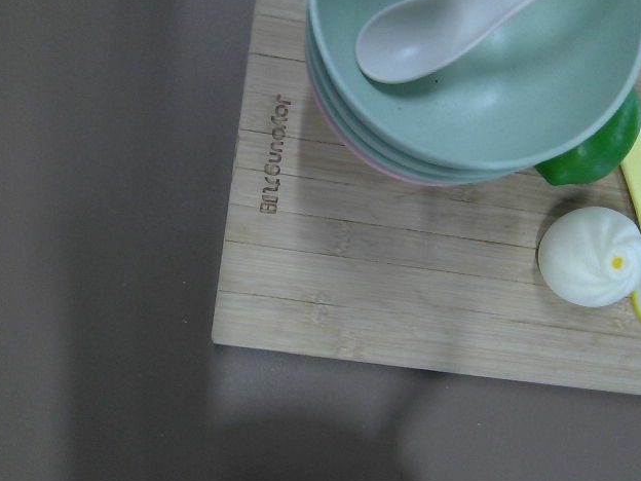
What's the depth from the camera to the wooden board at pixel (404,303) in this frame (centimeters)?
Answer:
29.7
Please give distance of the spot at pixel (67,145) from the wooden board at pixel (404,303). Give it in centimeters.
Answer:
23.2
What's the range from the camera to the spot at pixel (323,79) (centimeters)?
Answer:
19.1
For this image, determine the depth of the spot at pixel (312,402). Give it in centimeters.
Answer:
31.6
